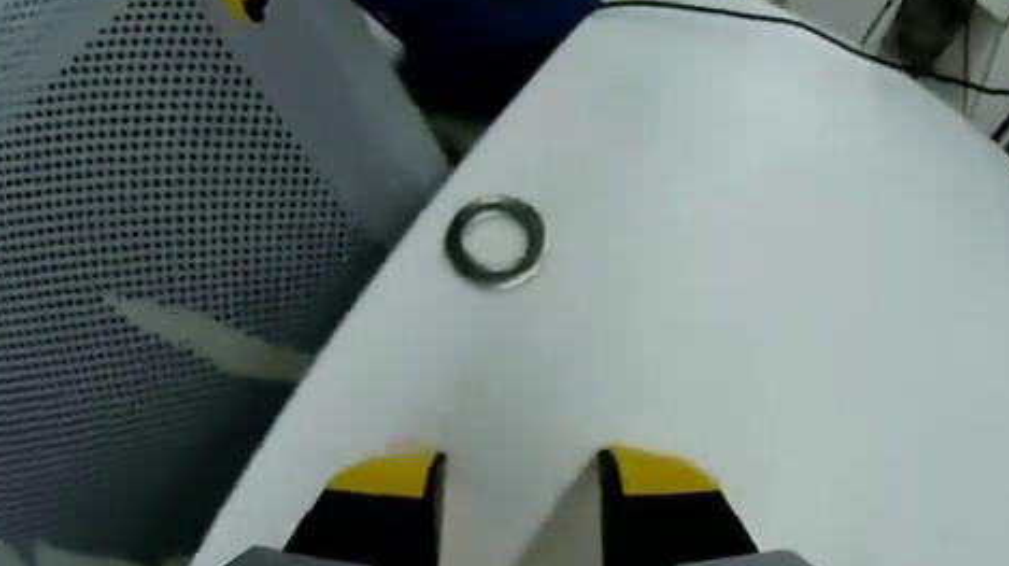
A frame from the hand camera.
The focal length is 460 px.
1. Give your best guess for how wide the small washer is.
1.3 inches
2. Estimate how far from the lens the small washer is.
6.5 inches
